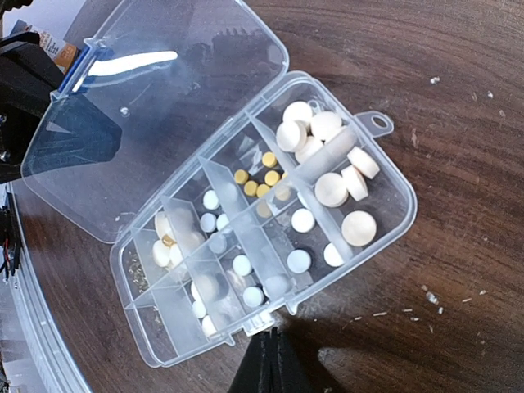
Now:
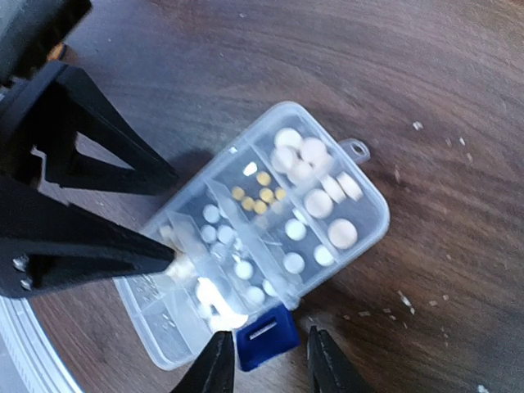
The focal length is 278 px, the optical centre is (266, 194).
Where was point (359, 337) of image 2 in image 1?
[372, 344]
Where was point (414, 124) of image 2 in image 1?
[431, 79]
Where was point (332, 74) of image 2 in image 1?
[332, 35]
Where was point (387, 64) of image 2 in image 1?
[393, 18]
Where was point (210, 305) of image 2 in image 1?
[204, 303]
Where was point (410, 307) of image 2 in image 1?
[438, 306]
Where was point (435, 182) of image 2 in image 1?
[462, 146]
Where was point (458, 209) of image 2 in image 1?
[493, 177]
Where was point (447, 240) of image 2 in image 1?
[482, 218]
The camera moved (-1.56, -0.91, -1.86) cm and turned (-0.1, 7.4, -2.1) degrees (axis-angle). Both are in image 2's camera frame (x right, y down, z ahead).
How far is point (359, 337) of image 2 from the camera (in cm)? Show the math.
Match in image 1: (372, 344)
Lens distortion: too large to triangulate
Estimated depth ≈ 10.1 cm
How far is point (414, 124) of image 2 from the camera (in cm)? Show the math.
Match in image 1: (431, 79)
Lens distortion: too large to triangulate
Estimated depth ≈ 10.9 cm
